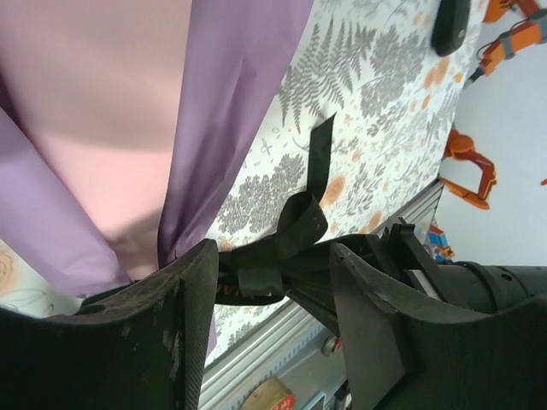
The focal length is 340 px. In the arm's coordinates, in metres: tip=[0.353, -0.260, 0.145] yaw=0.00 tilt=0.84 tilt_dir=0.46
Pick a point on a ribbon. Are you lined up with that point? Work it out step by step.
Ribbon: pixel (290, 234)
Going straight down, the gripper lands at: (170, 182)
Error right in the picture: about 0.042 m
Error up in the picture: about -0.029 m
Picture right, in the arm's axes = (cos(yaw), sin(yaw)) = (cos(0.00), sin(0.00)) = (1.000, 0.000)
Picture up, in the arm's axes = (-sin(yaw), cos(yaw)) = (0.000, 1.000)
Move = error right * picture right + error up * picture up = 0.042 * (1.000, 0.000) + (-0.029) * (0.000, 1.000) = (0.042, -0.029) m
New position = tip + move = (0.353, -0.260) + (0.042, -0.029) = (0.395, -0.289) m
Distance to move = sqrt(0.042^2 + (-0.029)^2) = 0.051 m
Lined up (within 0.02 m)? 0.051 >= 0.02, so no
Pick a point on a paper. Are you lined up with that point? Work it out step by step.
Paper: pixel (214, 103)
Going straight down, the gripper lands at: (170, 182)
Error right in the picture: about 0.038 m
Error up in the picture: about 0.041 m
Picture right, in the arm's axes = (cos(yaw), sin(yaw)) = (cos(0.00), sin(0.00)) = (1.000, 0.000)
Picture up, in the arm's axes = (-sin(yaw), cos(yaw)) = (0.000, 1.000)
Move = error right * picture right + error up * picture up = 0.038 * (1.000, 0.000) + 0.041 * (0.000, 1.000) = (0.038, 0.041) m
New position = tip + move = (0.353, -0.260) + (0.038, 0.041) = (0.391, -0.219) m
Distance to move = sqrt(0.038^2 + 0.041^2) = 0.056 m
Lined up (within 0.02 m)? 0.056 >= 0.02, so no
